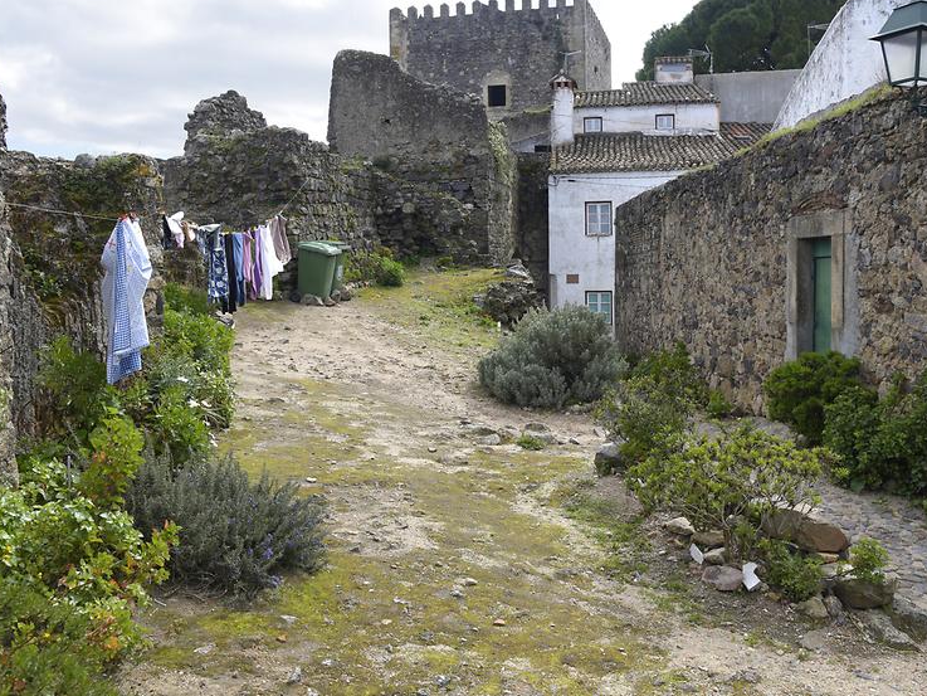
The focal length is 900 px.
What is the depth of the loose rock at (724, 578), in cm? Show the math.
Opposite edges: (702, 578), (742, 579)
Actual size: about 22.2 cm
Size in pixels = sqrt((742 - 702)^2 + (579 - 578)^2) = 40 px
Distance = focal length * actual size / size in pixels = 900 * 22.2 / 40 = 499.5 cm
